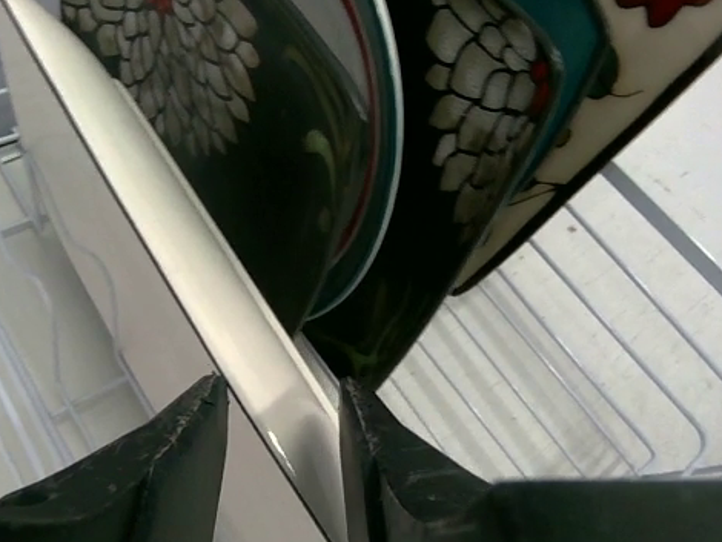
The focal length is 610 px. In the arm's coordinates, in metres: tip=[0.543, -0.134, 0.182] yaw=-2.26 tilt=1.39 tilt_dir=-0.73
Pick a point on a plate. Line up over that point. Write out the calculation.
Plate: pixel (678, 5)
Where the gripper would land: (213, 518)
Error right in the image ≈ 0.162 m
Error up in the image ≈ 0.183 m
Image right, in the arm's axes = (cos(yaw), sin(yaw)) = (cos(-2.26), sin(-2.26)) = (-0.636, -0.772)
Image up, in the arm's axes = (-sin(yaw), cos(yaw)) = (0.772, -0.636)
Move = error right * image right + error up * image up = 0.162 * (-0.636, -0.772) + 0.183 * (0.772, -0.636) = (0.038, -0.241) m
Target = tip + move = (0.543, -0.134) + (0.038, -0.241) = (0.581, -0.375) m
Distance to move = sqrt(0.038^2 + (-0.241)^2) = 0.244 m
Lined up to begin with (within 0.02 m)? 0.244 >= 0.02, so no
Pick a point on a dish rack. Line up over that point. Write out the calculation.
Dish rack: pixel (572, 369)
Where the gripper would land: (213, 518)
Error right in the image ≈ 0.219 m
Error up in the image ≈ 0.102 m
Image right, in the arm's axes = (cos(yaw), sin(yaw)) = (cos(-2.26), sin(-2.26)) = (-0.636, -0.772)
Image up, in the arm's axes = (-sin(yaw), cos(yaw)) = (0.772, -0.636)
Move = error right * image right + error up * image up = 0.219 * (-0.636, -0.772) + 0.102 * (0.772, -0.636) = (-0.061, -0.234) m
Target = tip + move = (0.543, -0.134) + (-0.061, -0.234) = (0.482, -0.368) m
Distance to move = sqrt((-0.061)^2 + (-0.234)^2) = 0.242 m
Lined up to begin with (within 0.02 m)? 0.242 >= 0.02, so no
